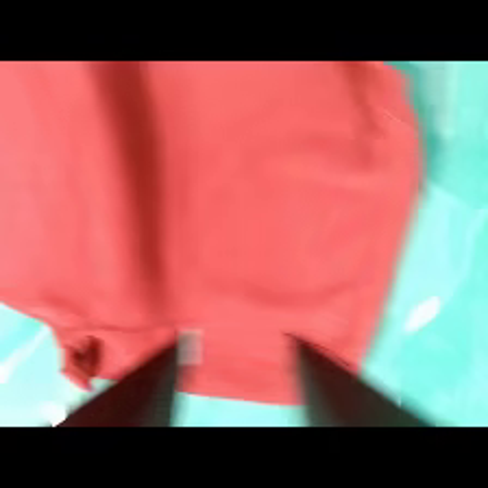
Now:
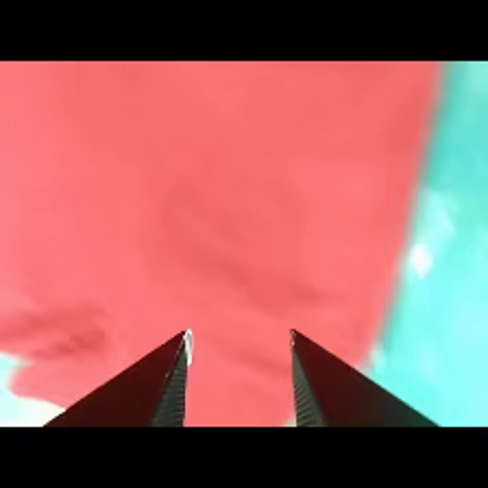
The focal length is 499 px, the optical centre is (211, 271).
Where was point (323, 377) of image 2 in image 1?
on the gripper
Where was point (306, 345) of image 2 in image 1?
on the gripper
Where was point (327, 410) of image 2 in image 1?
on the gripper
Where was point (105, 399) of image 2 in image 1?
on the gripper
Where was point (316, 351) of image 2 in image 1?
on the gripper
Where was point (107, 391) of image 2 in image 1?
on the gripper
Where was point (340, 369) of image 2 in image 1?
on the gripper
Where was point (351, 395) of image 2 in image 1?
on the gripper
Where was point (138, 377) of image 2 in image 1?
on the gripper
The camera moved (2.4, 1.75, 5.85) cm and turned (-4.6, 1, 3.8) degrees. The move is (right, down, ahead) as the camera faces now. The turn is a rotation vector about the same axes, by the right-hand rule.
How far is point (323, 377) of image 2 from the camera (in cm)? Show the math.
Match in image 1: it moves with the camera, so can't triangulate
Estimated depth ≈ 12.5 cm
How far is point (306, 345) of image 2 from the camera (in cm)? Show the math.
Match in image 1: it moves with the camera, so can't triangulate
Estimated depth ≈ 15.0 cm
